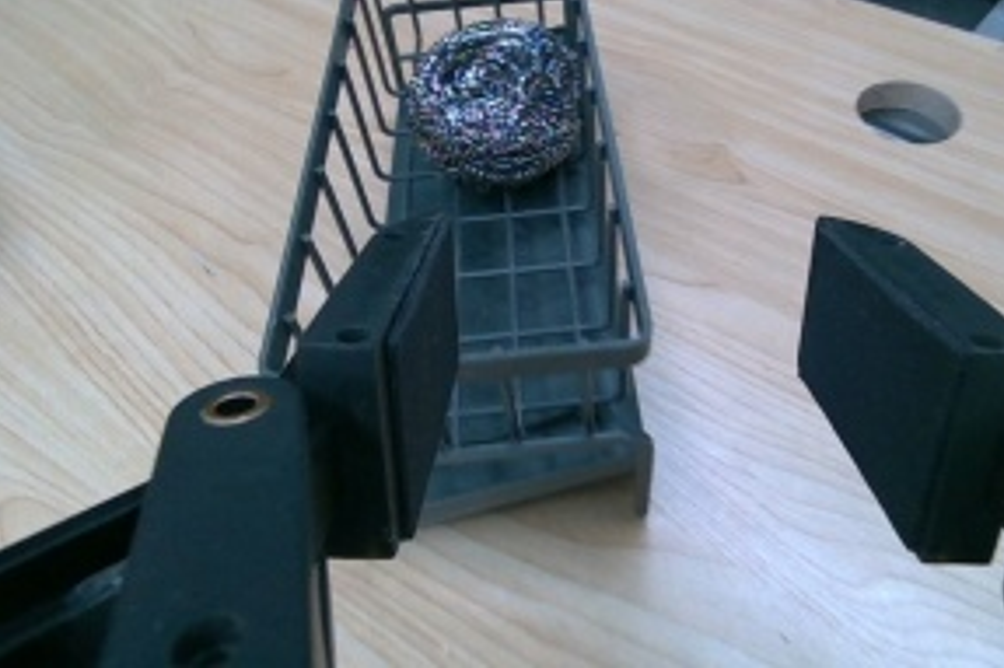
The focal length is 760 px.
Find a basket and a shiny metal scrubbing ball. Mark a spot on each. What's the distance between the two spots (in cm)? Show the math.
Basket: at (582, 302), depth ≈ 26.2 cm
Shiny metal scrubbing ball: at (491, 103), depth ≈ 26.3 cm
Offset in the image plane ≈ 7.6 cm
Depth offset = 26.3 - 26.2 = 0.1 cm
Straight-line distance = √(offset in the image plane² + depth offset²) = √(7.6² + 0.1²) = 7.6 cm
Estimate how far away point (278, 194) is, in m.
0.363
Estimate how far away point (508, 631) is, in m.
0.229
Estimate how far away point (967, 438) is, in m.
0.073
